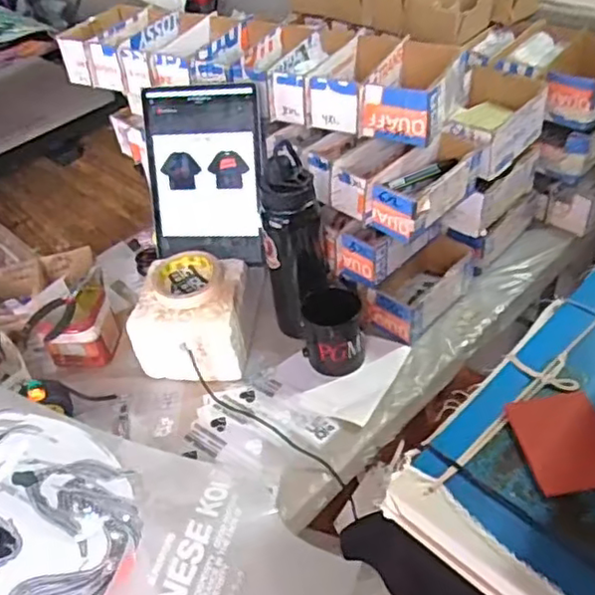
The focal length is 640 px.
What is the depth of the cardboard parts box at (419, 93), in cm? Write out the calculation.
Edges: (361, 93), (466, 92)
Physical size: about 14.1 cm
Size in the image = sqrt((466 - 361)^2 + (93 - 92)^2) = 105 px
Depth = focal length * physical size / size in the image = 640 * 14.1 / 105 = 85.9 cm
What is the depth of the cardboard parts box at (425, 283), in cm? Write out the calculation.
Edges: (374, 333), (468, 246)
Physical size: about 18.5 cm
Size in the image = sqrt((468 - 374)^2 + (333 - 246)^2) = 128 px
Depth = focal length * physical size / size in the image = 640 * 18.5 / 128 = 92.5 cm
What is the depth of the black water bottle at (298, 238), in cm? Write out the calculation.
Edges: (272, 152), (302, 338)
Physical size: about 25.0 cm
Size in the image = sqrt((302 - 272)^2 + (338 - 152)^2) = 188 px
Depth = focal length * physical size / size in the image = 640 * 25.0 / 188 = 85.1 cm
